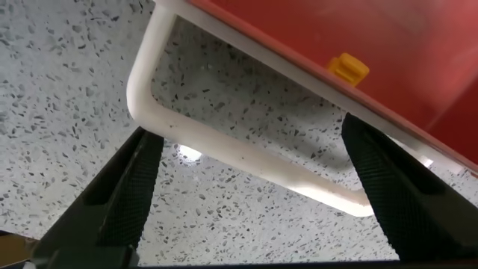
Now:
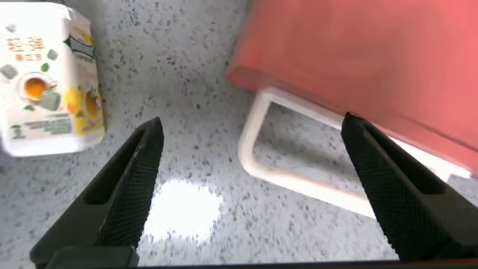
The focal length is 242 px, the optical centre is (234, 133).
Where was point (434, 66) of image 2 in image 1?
out of view
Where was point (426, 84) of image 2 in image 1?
out of view
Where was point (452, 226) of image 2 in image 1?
on the gripper
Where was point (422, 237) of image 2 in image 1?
on the gripper
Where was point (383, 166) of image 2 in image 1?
on the gripper
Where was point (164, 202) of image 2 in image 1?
out of view
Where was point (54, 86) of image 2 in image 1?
out of view
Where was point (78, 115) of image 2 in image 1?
out of view
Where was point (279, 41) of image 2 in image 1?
out of view
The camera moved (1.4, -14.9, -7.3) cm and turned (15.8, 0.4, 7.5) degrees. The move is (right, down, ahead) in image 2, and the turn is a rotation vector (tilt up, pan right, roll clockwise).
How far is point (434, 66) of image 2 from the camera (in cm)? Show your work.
Same point in image 1: out of view, so can't triangulate
Depth ≈ 12.8 cm
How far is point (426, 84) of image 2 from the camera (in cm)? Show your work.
Same point in image 1: out of view, so can't triangulate
Depth ≈ 12.8 cm
